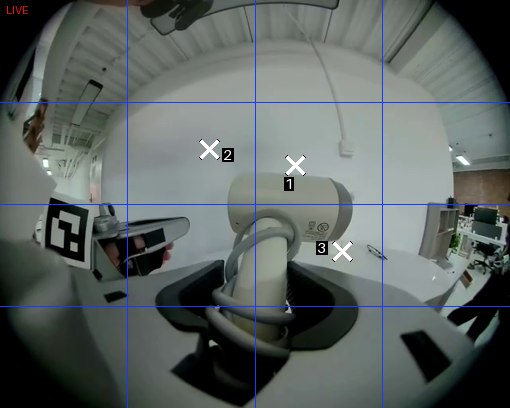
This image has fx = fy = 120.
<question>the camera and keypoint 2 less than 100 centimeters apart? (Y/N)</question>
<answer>Y</answer>
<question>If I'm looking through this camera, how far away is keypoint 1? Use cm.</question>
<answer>I'd estimate 66.2 centimeters.</answer>
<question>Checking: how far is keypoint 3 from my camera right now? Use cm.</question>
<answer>Close to 53.8 centimeters.</answer>
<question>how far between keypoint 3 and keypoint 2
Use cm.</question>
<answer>101.2 centimeters</answer>
